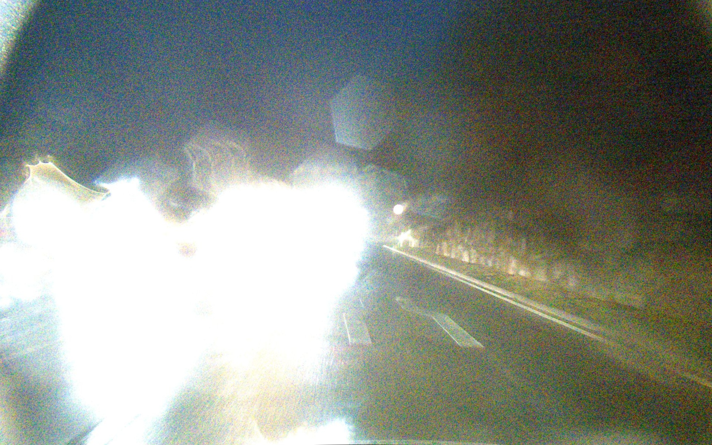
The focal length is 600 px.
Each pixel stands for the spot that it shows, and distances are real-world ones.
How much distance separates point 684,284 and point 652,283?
80 cm

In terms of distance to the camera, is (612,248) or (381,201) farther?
(381,201)

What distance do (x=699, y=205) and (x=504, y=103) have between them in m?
22.7

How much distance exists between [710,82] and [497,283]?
8.24m

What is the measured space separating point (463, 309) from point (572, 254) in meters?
3.59

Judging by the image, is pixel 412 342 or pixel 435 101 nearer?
pixel 412 342

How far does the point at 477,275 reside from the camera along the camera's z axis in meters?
17.2

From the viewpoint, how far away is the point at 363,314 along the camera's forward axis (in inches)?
411

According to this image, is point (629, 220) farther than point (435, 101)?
No

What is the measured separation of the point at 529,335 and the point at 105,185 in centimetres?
6716

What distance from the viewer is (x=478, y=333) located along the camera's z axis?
8.63 meters

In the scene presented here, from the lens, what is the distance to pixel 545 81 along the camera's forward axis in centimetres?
2367

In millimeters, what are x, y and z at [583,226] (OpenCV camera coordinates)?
(4669, 149, 12622)

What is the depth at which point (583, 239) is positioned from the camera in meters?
12.6

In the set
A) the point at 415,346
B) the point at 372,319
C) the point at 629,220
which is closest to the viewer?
the point at 415,346

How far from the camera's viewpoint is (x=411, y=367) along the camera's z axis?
6701 millimetres

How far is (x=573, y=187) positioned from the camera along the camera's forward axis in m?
21.6

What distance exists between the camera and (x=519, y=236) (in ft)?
54.3

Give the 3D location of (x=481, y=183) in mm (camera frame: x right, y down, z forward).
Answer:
(8199, -2331, 40939)

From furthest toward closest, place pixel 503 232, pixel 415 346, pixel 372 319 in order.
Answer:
pixel 503 232 → pixel 372 319 → pixel 415 346

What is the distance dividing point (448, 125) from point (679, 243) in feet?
89.1

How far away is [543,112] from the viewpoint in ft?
84.6

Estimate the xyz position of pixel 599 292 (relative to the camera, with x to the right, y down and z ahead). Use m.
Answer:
(4.43, 1.30, 11.16)
